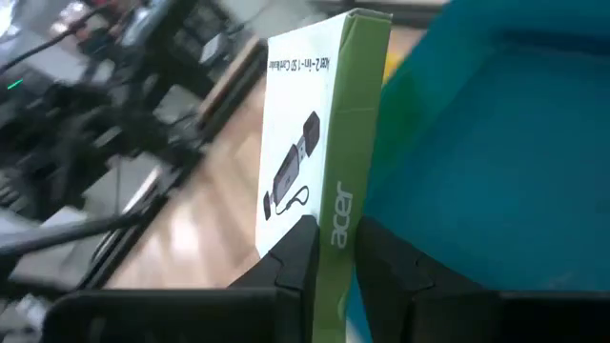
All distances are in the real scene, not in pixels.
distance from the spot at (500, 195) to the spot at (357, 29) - 195 mm
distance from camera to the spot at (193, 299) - 34 mm
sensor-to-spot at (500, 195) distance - 220 mm
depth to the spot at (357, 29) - 82 mm
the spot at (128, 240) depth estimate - 612 mm
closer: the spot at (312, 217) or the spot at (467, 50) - the spot at (312, 217)
